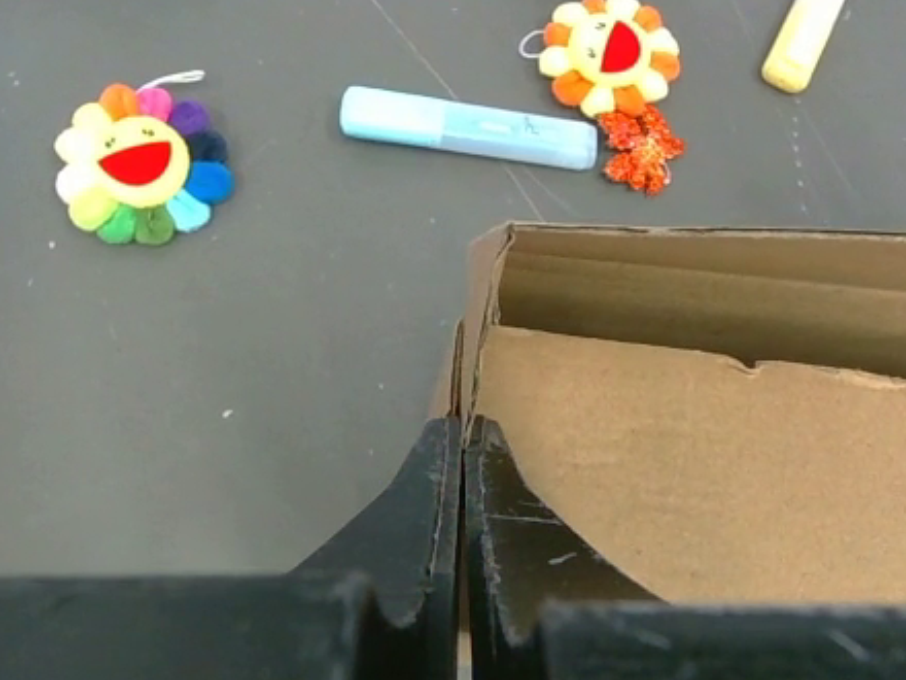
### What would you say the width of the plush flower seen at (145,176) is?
Approx. 0.067 metres

